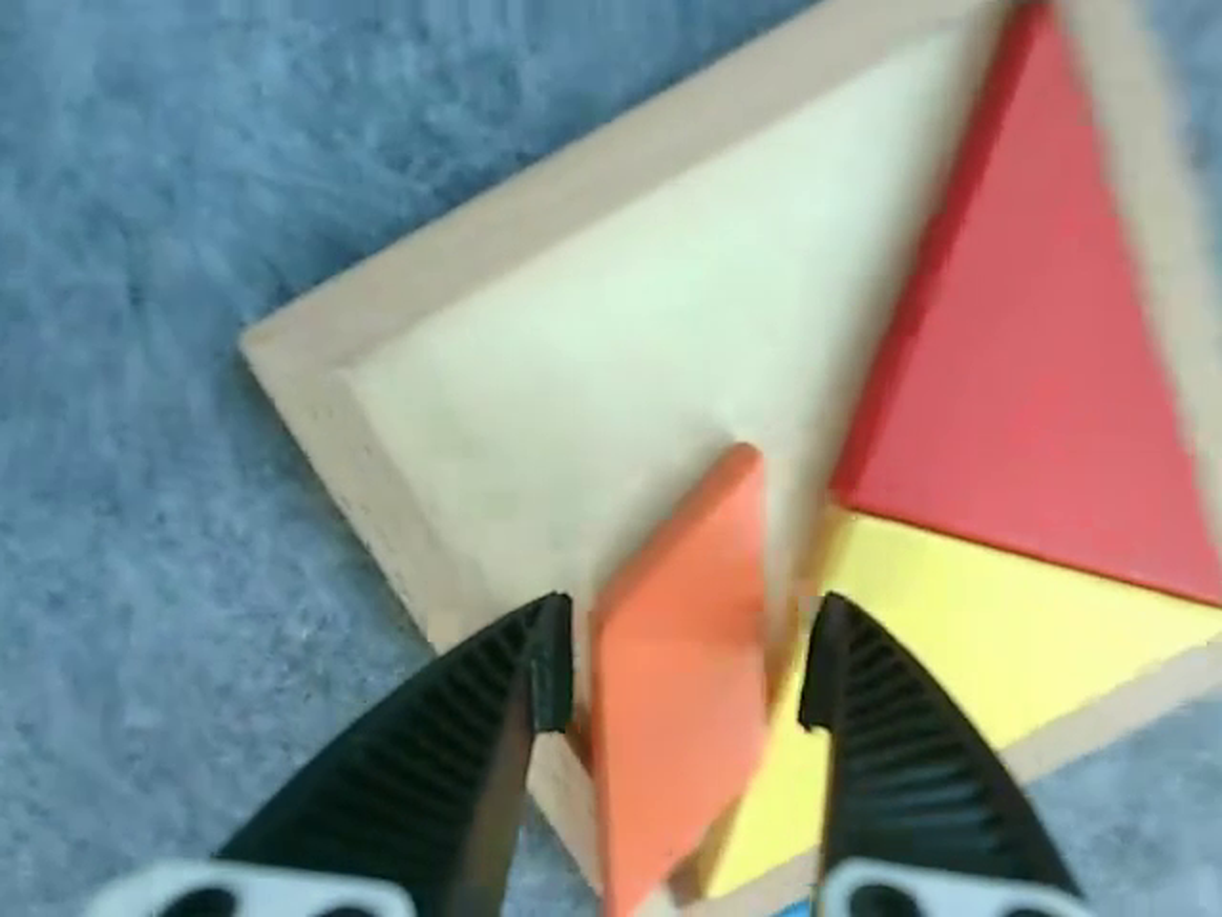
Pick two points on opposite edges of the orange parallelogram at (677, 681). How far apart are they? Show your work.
True size ≈ 2.7 cm
Endpoints: (594, 683), (764, 679)
Size in pixels = √((764 - 594)² + (683 - 679)²) = 170 px
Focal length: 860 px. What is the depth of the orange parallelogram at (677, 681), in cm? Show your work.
Distance from the camera = focal length · true size / size in pixels = 860 · 2.7 / 170 = 13.7 cm
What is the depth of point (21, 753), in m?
0.13
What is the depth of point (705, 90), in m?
0.12
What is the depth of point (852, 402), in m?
0.13
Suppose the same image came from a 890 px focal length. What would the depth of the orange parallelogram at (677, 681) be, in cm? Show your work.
Distance from the camera = focal length · true size / size in pixels = 890 · 2.7 / 170 = 14.1 cm
